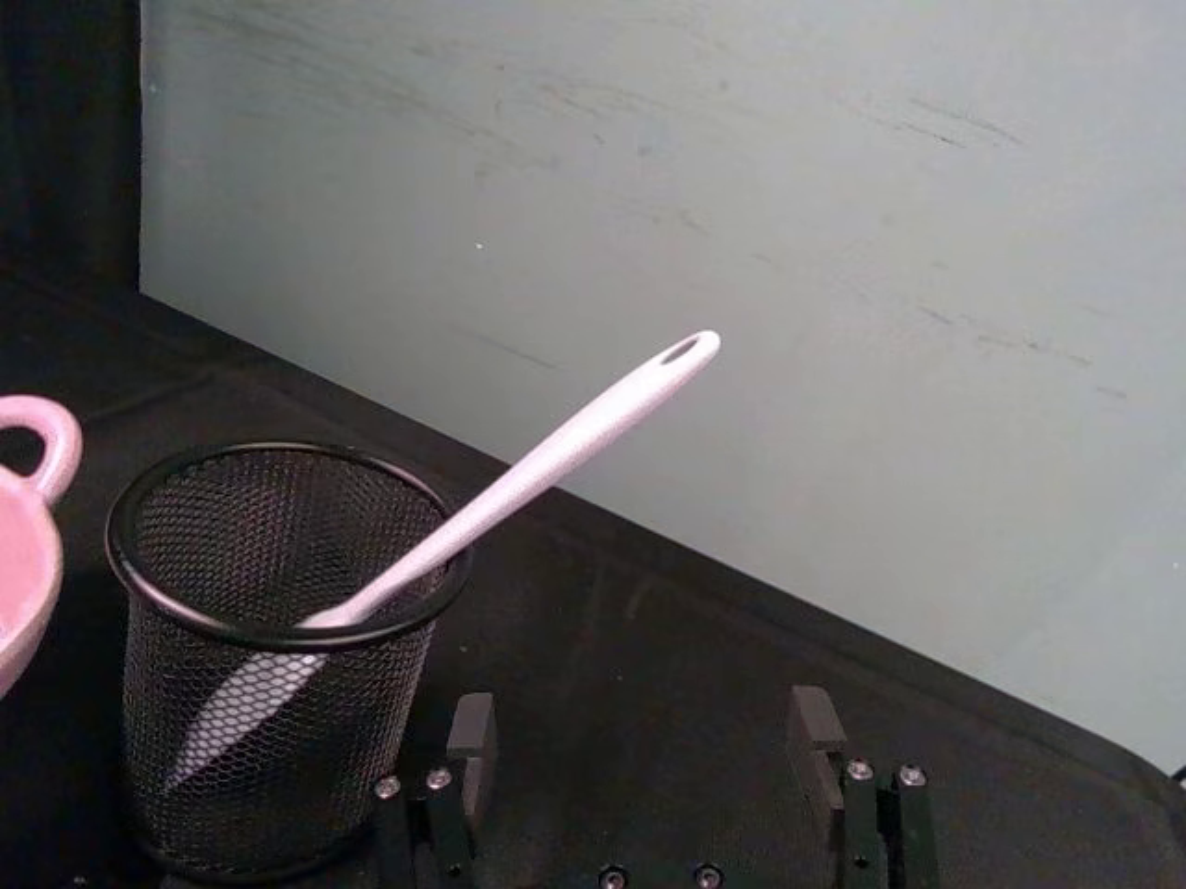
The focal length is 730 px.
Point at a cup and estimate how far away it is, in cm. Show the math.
Position in the image: (280, 743)
Opposite edges: (124, 672), (427, 649)
Apparent size = sqrt((427 - 124)^2 + (672 - 649)^2) = 304 px
Actual size: about 7.7 cm
Depth = focal length * actual size / apparent size = 730 * 7.7 / 304 = 18.5 cm
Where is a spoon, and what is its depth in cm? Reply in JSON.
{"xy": [558, 458], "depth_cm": 19.0}
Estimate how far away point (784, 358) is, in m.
0.672
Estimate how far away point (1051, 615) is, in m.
0.683
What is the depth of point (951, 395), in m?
0.640
